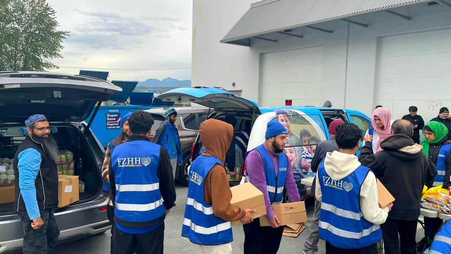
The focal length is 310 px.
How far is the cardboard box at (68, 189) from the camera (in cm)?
352.7
